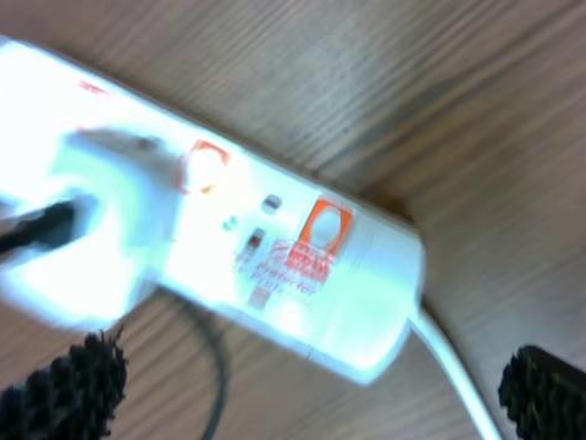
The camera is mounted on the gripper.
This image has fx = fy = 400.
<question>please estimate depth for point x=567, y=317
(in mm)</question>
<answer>Close to 179 mm.</answer>
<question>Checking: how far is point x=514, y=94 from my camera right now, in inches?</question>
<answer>6.3 in or so.</answer>
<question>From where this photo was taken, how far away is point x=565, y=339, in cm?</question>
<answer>Its depth is about 18.1 cm.</answer>
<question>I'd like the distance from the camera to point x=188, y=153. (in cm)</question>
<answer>Estimated at 17.2 cm.</answer>
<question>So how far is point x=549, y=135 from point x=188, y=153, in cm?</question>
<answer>Looks like 15.5 cm.</answer>
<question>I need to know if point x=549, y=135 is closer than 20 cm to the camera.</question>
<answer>Yes</answer>
